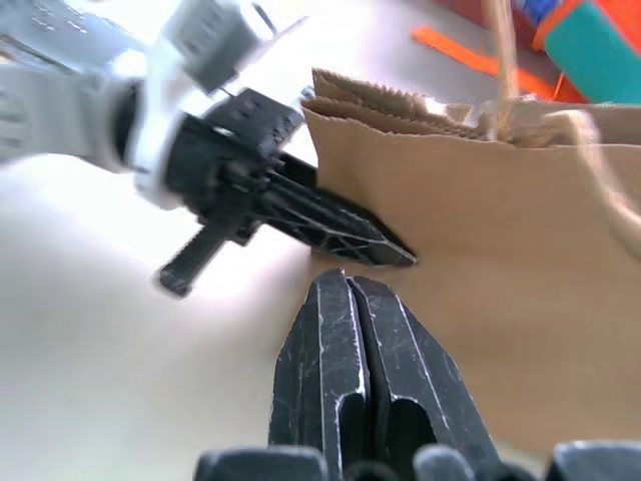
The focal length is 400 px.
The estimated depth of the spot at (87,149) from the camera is 177 millimetres.
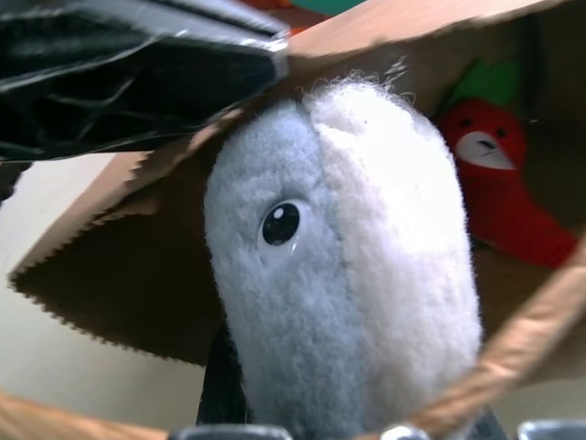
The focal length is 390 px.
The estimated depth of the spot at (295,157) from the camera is 60 millimetres.
